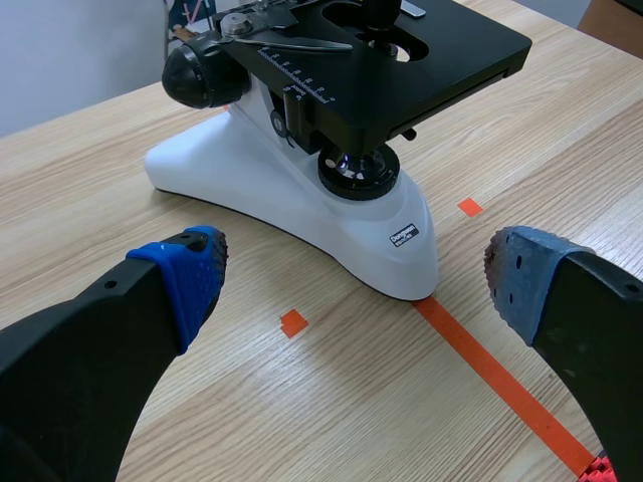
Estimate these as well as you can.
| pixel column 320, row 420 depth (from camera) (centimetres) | 27.9 |
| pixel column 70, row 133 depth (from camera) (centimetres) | 46.1 |
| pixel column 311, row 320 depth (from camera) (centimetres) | 32.3 |
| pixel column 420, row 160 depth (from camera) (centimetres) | 43.9 |
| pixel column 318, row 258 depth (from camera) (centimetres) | 36.0 |
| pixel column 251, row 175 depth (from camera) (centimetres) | 34.4 |
